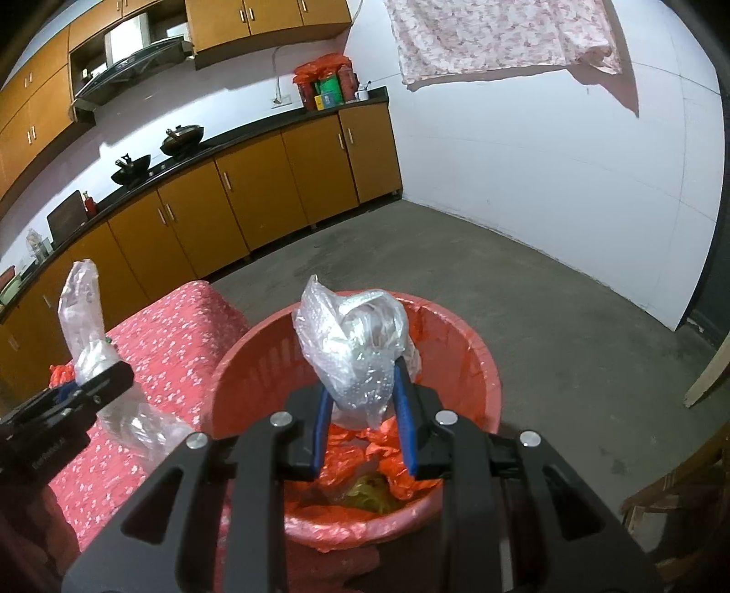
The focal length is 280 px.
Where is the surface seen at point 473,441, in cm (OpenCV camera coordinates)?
(3.0, 3.9, 6.5)

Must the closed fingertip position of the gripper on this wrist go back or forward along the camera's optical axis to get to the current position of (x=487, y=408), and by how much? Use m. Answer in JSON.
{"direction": "forward", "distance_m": 0.062}

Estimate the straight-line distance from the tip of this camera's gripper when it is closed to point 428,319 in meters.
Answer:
0.19

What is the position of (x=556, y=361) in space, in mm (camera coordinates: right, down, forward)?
(590, 199, 699)

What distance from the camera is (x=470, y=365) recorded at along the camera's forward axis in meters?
0.25

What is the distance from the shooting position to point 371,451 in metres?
0.26

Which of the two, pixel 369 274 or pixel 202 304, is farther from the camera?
pixel 369 274

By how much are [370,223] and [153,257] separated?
1393mm

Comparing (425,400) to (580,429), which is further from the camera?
(580,429)

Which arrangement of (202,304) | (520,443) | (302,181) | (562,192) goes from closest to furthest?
1. (520,443)
2. (202,304)
3. (562,192)
4. (302,181)

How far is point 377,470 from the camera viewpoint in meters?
0.27

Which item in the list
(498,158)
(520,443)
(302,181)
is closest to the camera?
(520,443)

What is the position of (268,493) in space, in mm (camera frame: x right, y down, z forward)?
(-21, 43, 48)

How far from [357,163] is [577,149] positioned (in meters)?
1.34

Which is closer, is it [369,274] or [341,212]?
[369,274]

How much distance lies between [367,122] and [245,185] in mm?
876

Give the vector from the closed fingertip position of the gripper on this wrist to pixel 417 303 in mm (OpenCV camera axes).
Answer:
(60, -30, 186)

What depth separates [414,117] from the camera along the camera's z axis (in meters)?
1.44

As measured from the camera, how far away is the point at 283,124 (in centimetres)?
136.4

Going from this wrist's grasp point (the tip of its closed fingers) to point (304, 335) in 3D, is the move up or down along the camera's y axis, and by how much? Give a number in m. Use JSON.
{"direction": "up", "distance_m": 0.020}

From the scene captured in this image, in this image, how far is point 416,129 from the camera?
58.58 inches

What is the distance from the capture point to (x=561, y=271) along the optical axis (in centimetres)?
100.9

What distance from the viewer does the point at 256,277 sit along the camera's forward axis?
1.53m

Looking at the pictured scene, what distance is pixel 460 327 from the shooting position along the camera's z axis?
0.892 feet

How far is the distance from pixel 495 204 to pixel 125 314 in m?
2.32

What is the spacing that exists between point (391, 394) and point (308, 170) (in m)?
1.73

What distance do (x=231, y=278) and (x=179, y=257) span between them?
14.64 inches
